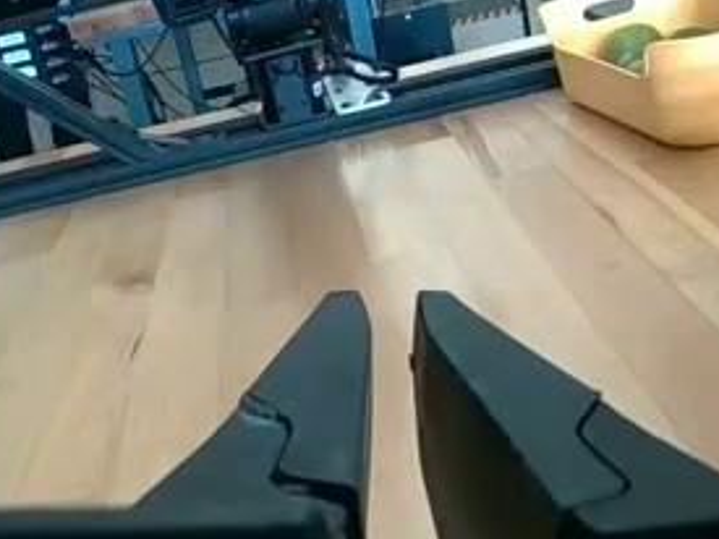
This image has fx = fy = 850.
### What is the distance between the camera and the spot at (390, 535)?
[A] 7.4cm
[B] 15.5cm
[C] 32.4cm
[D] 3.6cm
[C] 32.4cm

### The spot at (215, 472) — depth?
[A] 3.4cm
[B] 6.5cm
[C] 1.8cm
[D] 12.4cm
[B] 6.5cm

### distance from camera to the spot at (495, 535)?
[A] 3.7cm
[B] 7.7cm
[B] 7.7cm

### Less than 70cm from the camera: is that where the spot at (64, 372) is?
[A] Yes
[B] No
[A] Yes

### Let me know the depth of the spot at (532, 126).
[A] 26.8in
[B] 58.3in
[A] 26.8in

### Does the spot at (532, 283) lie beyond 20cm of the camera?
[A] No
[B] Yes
[B] Yes

